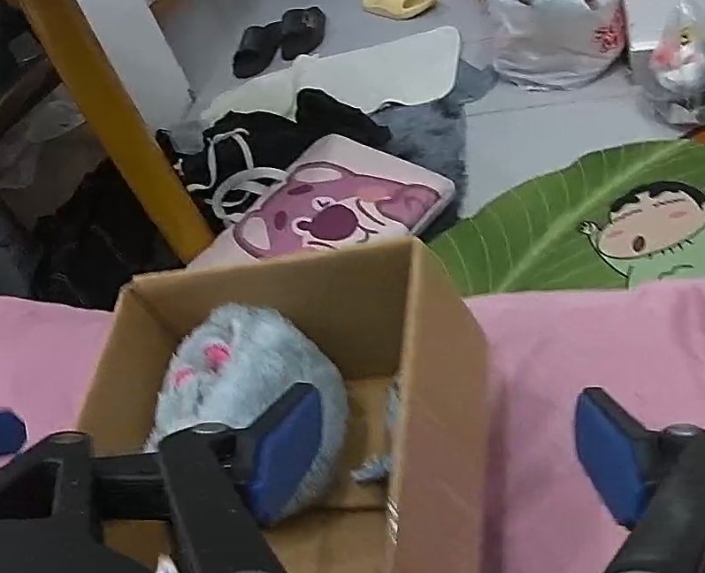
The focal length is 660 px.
Let me know the depth of pixel 610,312.
Approx. 12.7 in.

Let me know the depth of pixel 4,481.
Approx. 3.2 in.

Let me know the depth of pixel 471,178.
Approx. 45.1 in.

Let me know the depth of pixel 268,328.
Approx. 11.2 in.

Let me know the depth of pixel 423,51.
Approx. 57.5 in.

Let me know the depth of pixel 660,191.
Approx. 37.5 in.

Find the distance between pixel 358,469 and the camera.
Approx. 11.4 in.

How far is pixel 471,178 located from pixel 660,191?
Approx. 13.3 in.

